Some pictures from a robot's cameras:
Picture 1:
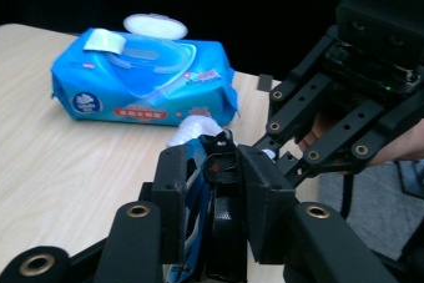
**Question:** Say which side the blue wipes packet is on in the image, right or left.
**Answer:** left

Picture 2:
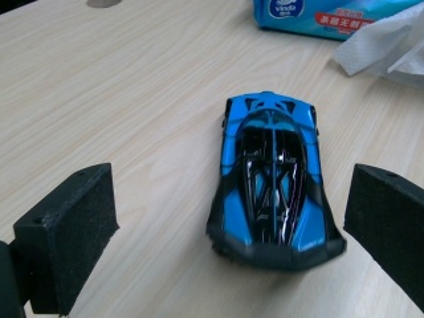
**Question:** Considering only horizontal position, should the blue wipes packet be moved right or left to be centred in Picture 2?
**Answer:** left

